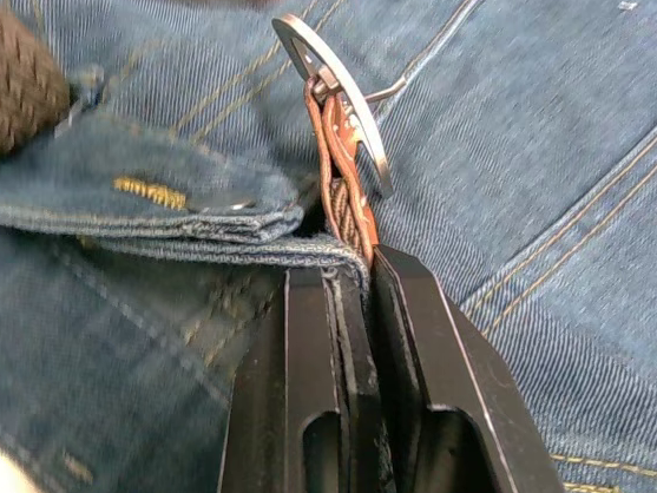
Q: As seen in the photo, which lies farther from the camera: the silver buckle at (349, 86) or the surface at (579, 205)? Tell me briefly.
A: Farther: the surface at (579, 205)
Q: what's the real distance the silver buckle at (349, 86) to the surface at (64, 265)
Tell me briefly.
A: Straight line: 8.4 cm.
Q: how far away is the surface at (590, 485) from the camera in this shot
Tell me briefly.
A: Its depth is about 10.1 cm.
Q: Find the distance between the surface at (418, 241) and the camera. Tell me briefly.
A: It's 12.7 cm away.
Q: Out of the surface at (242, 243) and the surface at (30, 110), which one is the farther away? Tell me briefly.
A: the surface at (30, 110)
